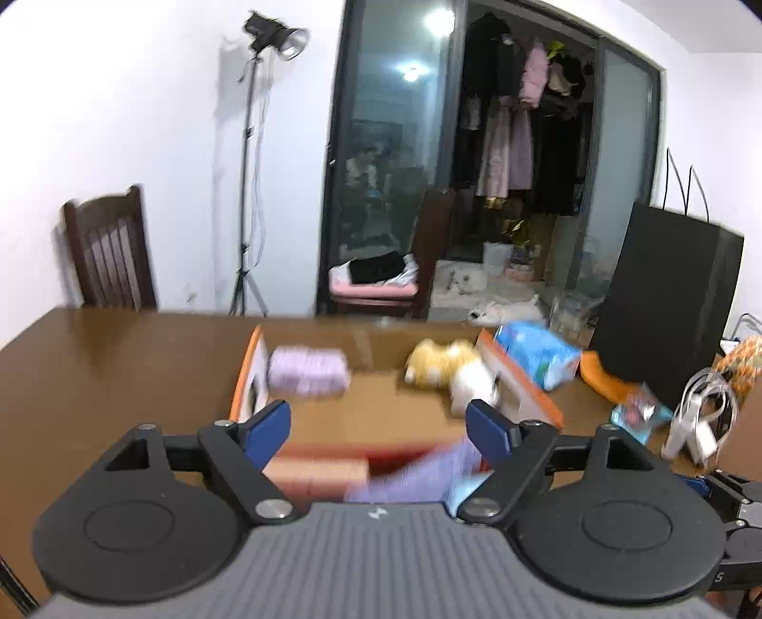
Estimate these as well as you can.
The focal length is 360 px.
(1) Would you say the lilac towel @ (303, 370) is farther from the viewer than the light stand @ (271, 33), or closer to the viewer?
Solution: closer
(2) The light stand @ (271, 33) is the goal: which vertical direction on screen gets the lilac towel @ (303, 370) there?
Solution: up
